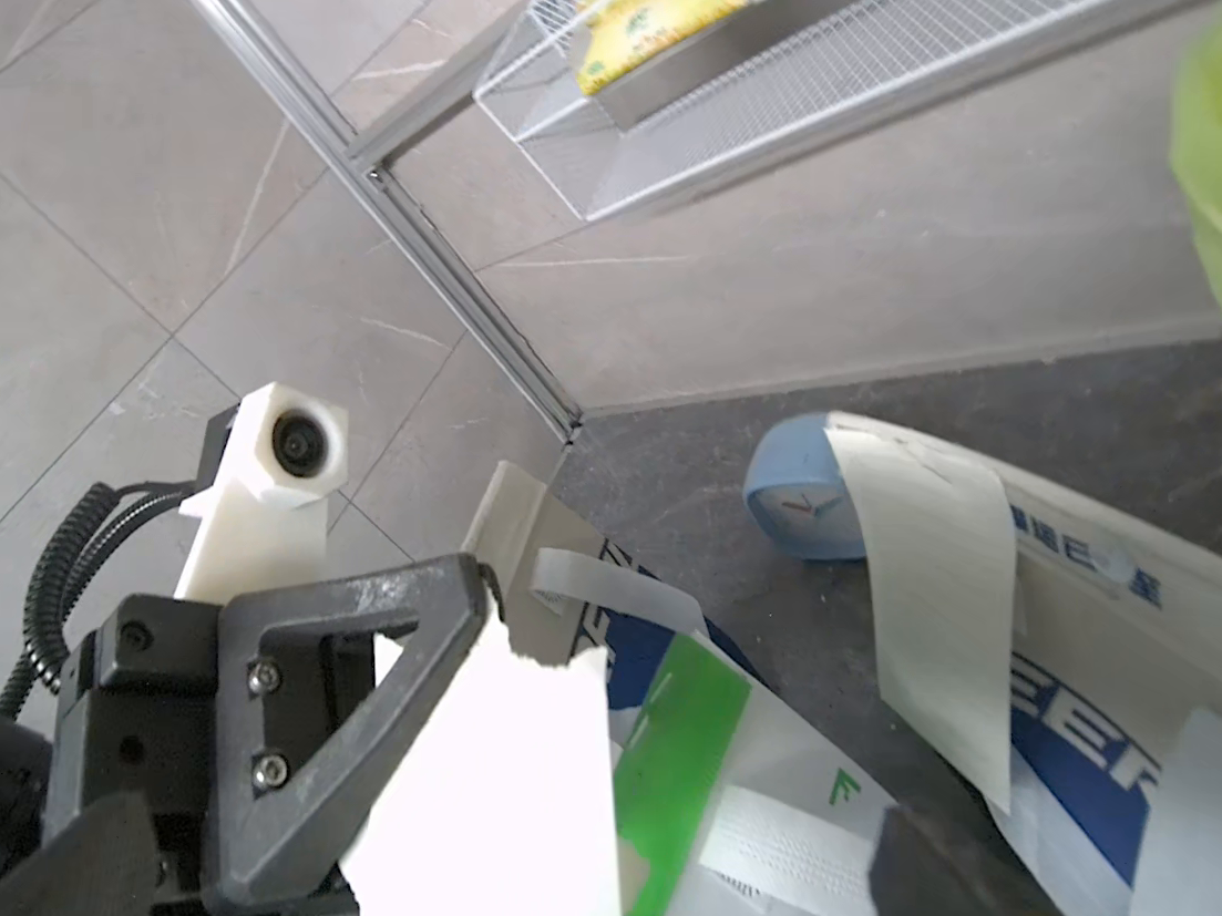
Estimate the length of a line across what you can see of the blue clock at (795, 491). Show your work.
True size ≈ 10.7 cm
Opposite edges: (776, 425), (816, 561)
Size in the image = √((816 − 776)² + (561 − 425)²) = 142 px
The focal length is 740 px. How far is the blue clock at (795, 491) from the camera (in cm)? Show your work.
Depth = focal length × true size / size in the image = 740 × 10.7 / 142 = 55.8 cm
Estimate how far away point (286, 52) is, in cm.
81.5
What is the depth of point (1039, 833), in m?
0.296
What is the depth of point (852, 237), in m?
0.628
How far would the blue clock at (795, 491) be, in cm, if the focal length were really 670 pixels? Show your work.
Depth = focal length × true size / size in the image = 670 × 10.7 / 142 = 50.5 cm
